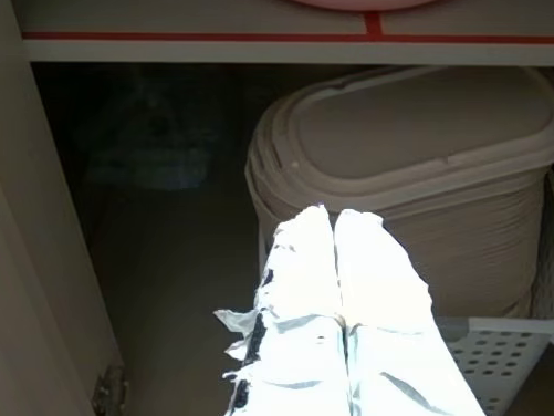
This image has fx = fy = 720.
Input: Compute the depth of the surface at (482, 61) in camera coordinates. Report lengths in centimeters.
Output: 46.5 centimeters.
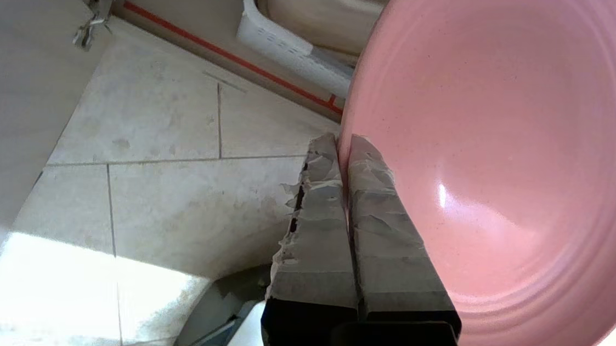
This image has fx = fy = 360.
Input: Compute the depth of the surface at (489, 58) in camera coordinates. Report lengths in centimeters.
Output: 16.1 centimeters.
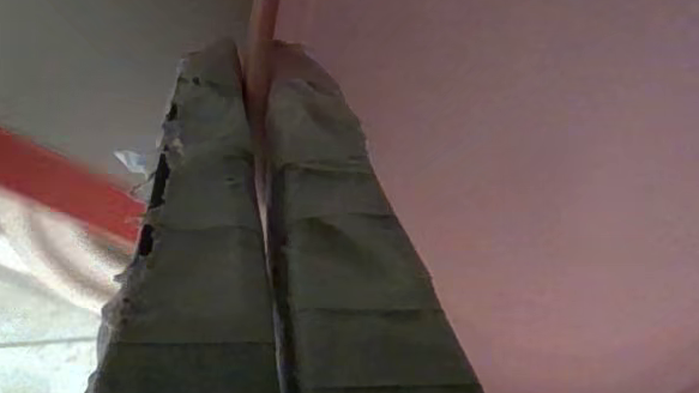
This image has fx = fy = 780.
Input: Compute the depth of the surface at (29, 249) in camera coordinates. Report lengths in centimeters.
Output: 22.5 centimeters.
